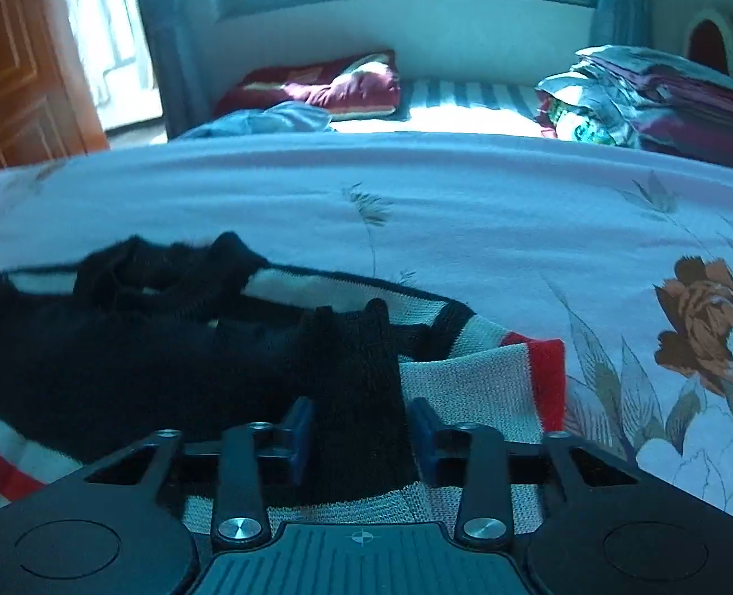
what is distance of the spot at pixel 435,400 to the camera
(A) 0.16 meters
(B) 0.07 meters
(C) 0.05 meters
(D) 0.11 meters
A
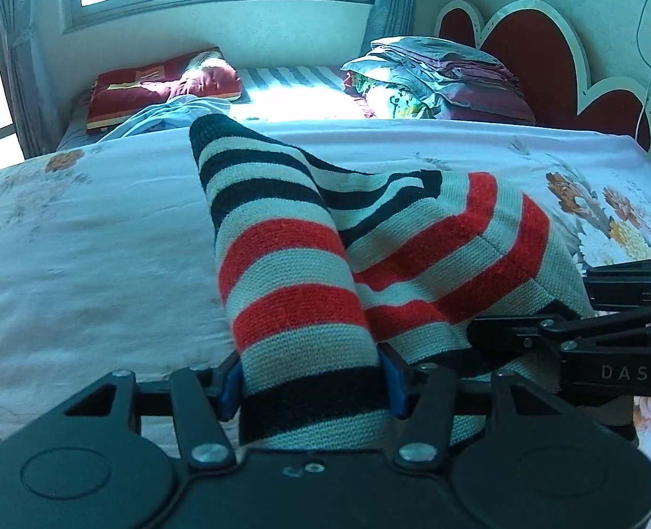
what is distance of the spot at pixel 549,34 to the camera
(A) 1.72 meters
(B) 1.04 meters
B
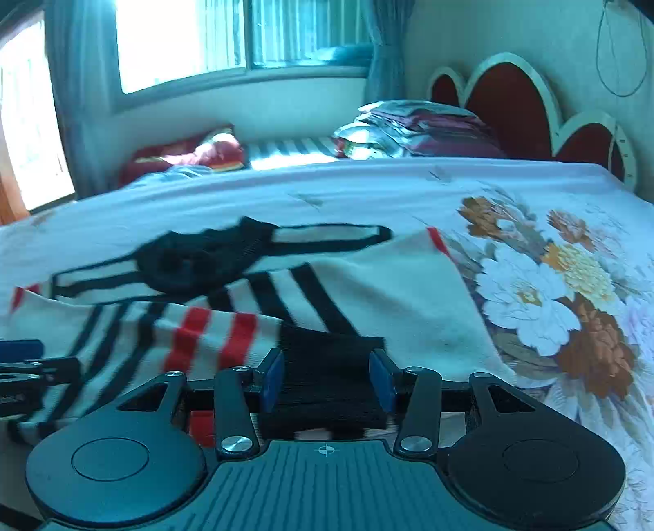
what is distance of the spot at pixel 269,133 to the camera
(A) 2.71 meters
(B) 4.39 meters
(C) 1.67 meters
C
